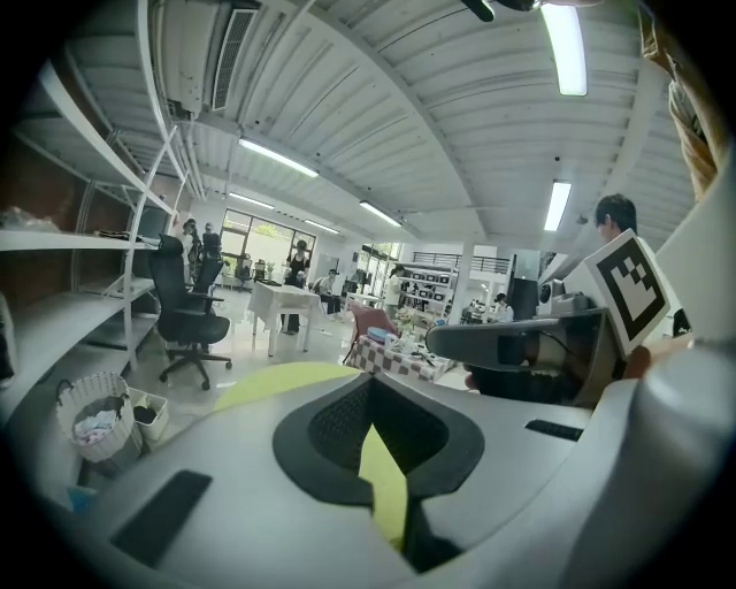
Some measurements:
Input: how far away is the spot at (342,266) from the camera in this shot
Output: about 5.458 metres
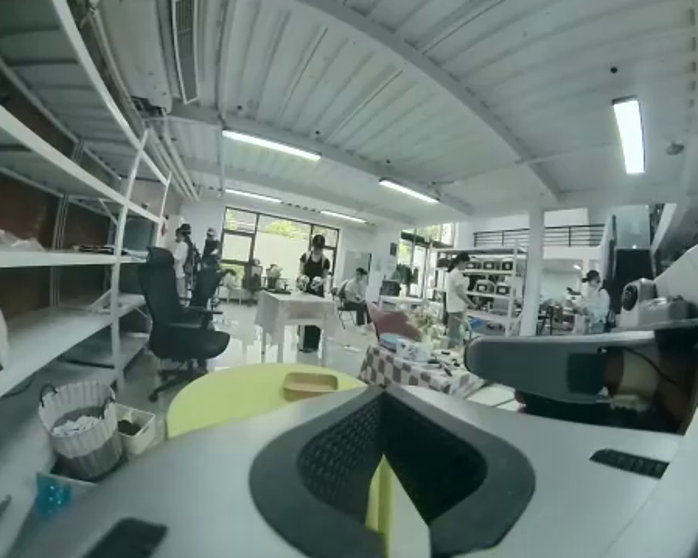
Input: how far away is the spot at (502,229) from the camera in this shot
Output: about 4.971 metres
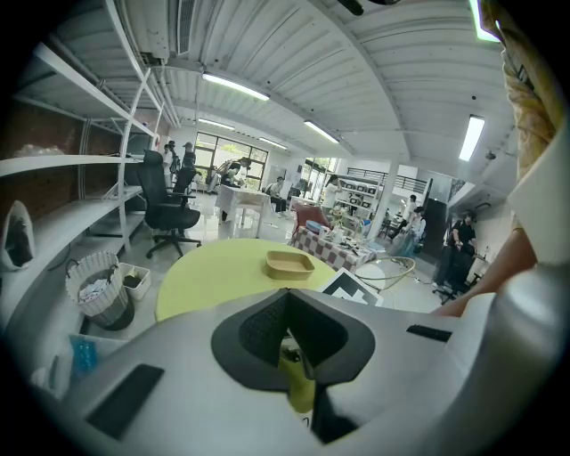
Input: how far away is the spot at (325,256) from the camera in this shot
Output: about 1.071 metres
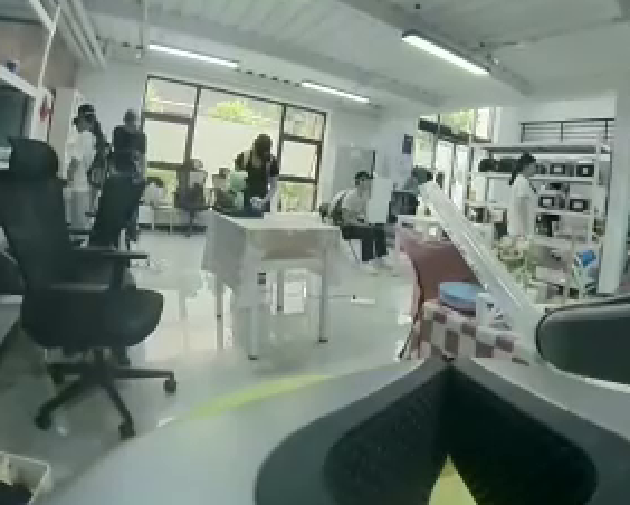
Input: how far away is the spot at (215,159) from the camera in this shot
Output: about 5.661 metres
